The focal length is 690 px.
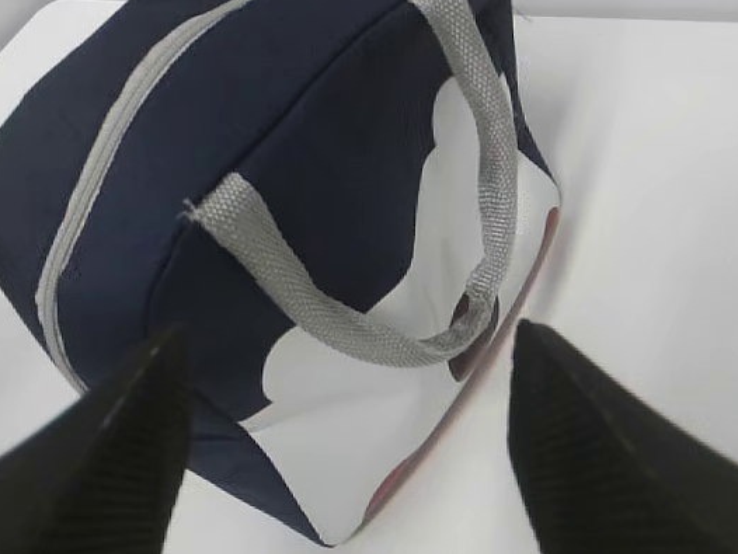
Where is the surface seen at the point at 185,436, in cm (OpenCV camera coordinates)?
(-3.1, 2.7, 11.8)

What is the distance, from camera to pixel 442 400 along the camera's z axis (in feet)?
1.14

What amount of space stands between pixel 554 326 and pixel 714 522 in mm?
323

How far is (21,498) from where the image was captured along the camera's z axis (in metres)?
0.07

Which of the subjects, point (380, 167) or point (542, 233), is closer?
point (380, 167)

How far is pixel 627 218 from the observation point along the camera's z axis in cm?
40.1

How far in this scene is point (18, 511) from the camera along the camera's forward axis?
0.07m

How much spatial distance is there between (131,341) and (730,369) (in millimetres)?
276

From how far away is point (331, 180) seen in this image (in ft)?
0.77

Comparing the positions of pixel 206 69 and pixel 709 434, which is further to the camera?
pixel 709 434

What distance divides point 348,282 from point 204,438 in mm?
97

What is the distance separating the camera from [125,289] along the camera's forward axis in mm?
212

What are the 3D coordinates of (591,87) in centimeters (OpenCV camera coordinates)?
(15.0, -12.8, 46.4)

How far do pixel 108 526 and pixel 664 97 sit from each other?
44.2 centimetres

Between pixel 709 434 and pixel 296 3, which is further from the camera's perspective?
pixel 709 434

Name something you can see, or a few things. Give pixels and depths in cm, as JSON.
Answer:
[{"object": "handle strap", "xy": [324, 307], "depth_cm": 24.2}, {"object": "lunch bag", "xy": [268, 118], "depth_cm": 21.2}]

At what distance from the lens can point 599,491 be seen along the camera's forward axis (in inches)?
3.41

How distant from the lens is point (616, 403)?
9.3 centimetres
